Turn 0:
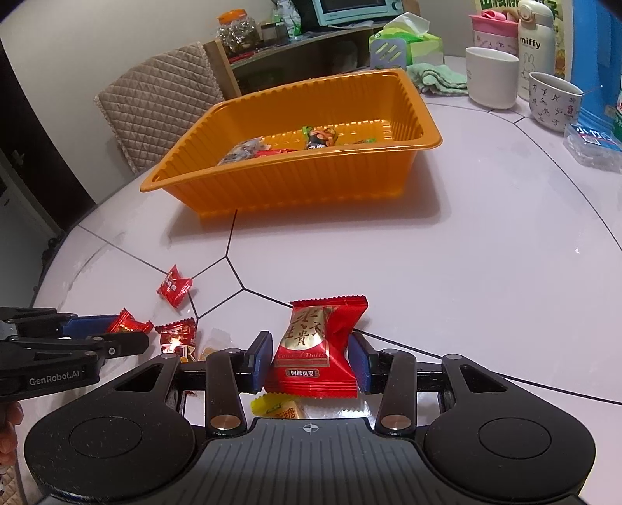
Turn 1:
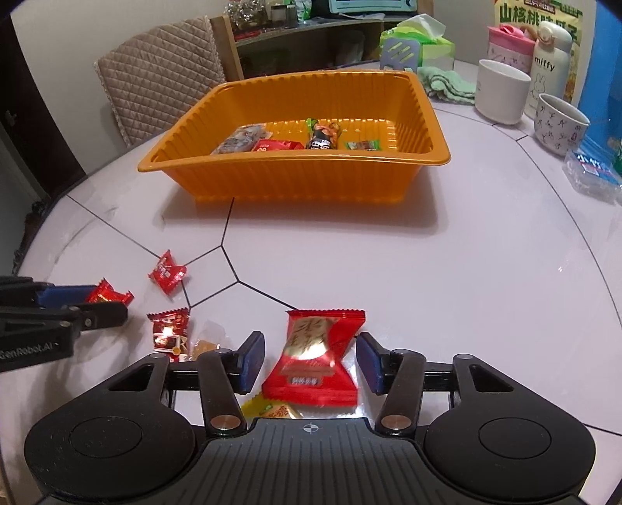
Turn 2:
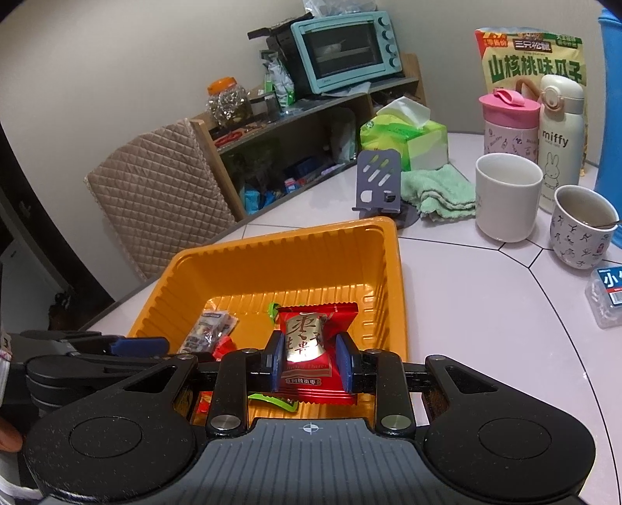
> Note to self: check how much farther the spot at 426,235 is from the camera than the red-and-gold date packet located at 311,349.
Approximately 8.6 inches.
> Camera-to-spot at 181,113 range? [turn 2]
Approximately 38.6 inches.
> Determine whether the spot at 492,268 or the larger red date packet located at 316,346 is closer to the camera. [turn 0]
The larger red date packet located at 316,346.
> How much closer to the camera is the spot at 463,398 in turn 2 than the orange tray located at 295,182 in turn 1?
7.3 inches.
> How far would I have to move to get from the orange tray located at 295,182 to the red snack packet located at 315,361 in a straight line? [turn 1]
Approximately 6.4 inches.
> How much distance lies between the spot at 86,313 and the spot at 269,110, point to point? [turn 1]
Approximately 13.4 inches.
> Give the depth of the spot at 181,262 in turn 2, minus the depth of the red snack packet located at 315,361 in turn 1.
8.5 inches.
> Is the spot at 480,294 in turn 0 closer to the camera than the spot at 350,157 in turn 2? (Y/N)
Y.
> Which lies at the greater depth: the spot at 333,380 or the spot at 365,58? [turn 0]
The spot at 365,58.
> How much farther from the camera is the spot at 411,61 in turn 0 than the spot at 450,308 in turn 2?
6.3 inches.
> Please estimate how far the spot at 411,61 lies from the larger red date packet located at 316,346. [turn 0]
Approximately 21.6 inches.
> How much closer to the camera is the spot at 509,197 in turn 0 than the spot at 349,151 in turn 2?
36.1 inches.
